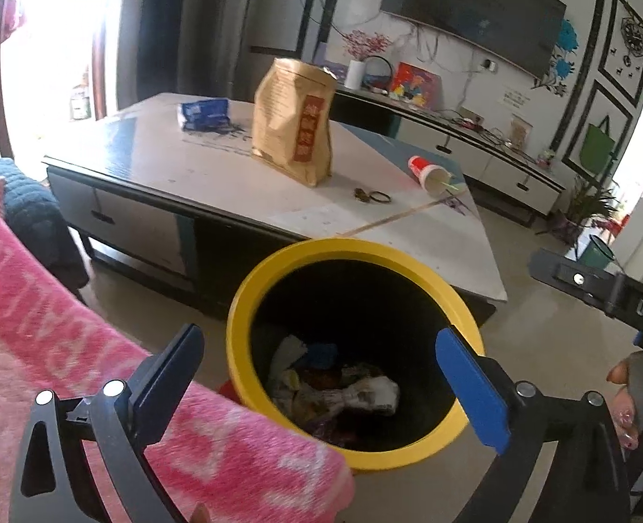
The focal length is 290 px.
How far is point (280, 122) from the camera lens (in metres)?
0.54

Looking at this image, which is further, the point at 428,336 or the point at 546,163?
the point at 546,163

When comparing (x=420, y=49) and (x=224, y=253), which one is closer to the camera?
(x=224, y=253)

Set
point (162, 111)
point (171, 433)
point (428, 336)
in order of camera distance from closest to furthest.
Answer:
point (171, 433) → point (428, 336) → point (162, 111)

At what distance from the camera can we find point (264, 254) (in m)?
0.53

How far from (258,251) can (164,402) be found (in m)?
0.47

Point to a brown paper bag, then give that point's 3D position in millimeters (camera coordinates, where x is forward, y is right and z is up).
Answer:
(293, 122), at (523, -56, 274)

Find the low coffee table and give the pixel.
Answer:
(210, 174)

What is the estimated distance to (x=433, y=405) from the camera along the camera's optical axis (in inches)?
11.52

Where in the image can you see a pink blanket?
[42,338]

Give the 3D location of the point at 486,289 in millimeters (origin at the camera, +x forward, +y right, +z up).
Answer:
(493, 320, -57)

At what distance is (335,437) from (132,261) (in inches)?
31.85

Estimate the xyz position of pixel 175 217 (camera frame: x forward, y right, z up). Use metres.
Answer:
(0.540, -0.304, 0.089)

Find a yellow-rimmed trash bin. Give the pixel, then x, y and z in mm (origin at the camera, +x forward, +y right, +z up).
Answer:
(241, 316), at (262, -75, -52)

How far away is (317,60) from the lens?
1.71 meters

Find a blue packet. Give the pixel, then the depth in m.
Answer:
(204,114), 0.734 m

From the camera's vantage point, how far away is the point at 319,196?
1.934 feet

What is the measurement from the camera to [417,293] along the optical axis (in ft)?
1.19

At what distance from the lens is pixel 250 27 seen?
152.9 cm

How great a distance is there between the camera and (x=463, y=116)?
170.9 cm

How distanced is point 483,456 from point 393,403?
2.127 ft

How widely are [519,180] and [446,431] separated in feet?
6.28

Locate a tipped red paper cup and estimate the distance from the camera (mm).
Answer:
(427, 174), 679 mm
